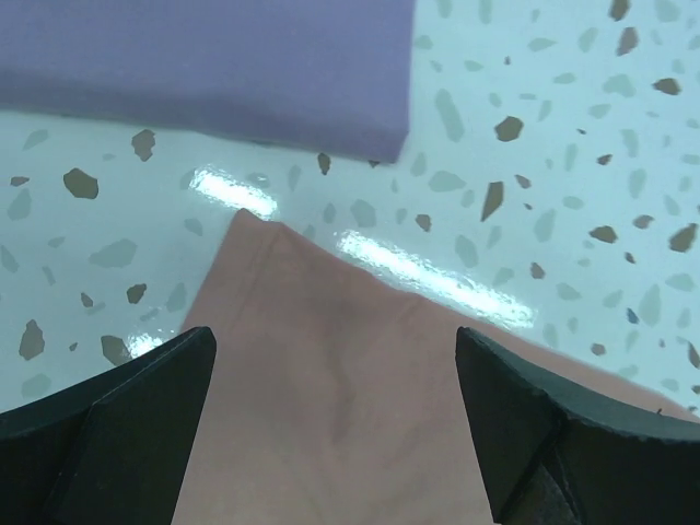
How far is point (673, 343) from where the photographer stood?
278 mm

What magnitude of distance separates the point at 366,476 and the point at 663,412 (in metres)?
0.198

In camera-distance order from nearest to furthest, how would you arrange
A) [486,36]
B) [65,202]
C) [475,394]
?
[475,394] → [65,202] → [486,36]

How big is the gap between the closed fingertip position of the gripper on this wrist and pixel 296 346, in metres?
0.100

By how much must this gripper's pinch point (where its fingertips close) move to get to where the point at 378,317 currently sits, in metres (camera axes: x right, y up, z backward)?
(0.021, -0.006, -0.101)

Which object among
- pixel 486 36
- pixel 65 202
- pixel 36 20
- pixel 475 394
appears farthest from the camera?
pixel 486 36

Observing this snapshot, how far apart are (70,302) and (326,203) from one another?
148 mm

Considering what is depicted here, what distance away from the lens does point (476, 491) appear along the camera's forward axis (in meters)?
0.259

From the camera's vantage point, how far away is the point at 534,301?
263 mm

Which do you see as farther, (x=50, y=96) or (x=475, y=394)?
(x=50, y=96)

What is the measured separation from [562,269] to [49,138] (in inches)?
11.93

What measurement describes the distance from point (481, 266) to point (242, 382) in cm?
15.6

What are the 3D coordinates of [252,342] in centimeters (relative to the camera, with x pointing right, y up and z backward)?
(-5.9, -4.3, -23.9)

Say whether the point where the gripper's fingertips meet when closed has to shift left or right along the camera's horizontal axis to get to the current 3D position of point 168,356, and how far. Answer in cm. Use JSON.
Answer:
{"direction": "left", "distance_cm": 4.1}

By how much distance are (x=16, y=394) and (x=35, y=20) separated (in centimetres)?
18.6

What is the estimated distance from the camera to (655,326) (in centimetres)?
27.6

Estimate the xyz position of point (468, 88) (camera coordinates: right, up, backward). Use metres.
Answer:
(0.067, 0.108, -0.256)

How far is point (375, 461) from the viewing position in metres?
0.249

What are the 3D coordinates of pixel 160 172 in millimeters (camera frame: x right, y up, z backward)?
(-108, 51, -232)

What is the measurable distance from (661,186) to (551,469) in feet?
0.890

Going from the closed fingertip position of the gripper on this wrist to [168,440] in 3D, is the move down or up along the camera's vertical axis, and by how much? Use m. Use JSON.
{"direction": "down", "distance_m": 0.021}

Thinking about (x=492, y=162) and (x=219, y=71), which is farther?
(x=492, y=162)

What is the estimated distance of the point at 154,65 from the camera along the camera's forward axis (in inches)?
7.99

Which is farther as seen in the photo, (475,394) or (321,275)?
(321,275)

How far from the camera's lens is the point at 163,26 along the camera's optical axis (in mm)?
204

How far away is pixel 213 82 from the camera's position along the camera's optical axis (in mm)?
207

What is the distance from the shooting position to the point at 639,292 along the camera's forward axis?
0.898 feet
